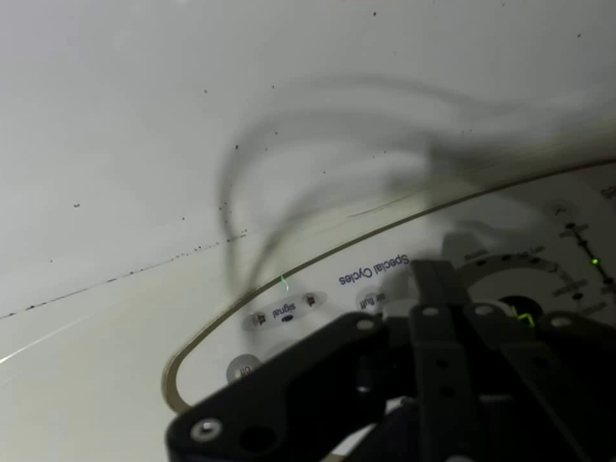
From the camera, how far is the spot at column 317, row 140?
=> 267 mm
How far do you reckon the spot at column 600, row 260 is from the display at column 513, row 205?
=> 58 mm
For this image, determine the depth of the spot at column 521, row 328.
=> 115 mm
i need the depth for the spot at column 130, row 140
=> 242 mm
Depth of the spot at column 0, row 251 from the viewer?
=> 259 mm
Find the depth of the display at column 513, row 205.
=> 280 mm
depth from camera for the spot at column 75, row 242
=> 266 mm
